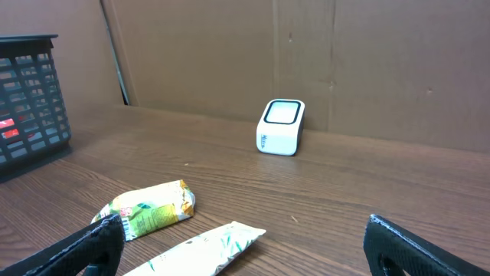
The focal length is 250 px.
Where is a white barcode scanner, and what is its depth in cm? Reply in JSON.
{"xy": [279, 127], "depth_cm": 52.2}
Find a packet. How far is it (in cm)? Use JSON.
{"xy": [150, 207], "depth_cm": 34.6}
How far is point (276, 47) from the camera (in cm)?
62.3
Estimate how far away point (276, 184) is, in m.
0.44
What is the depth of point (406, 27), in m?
0.47
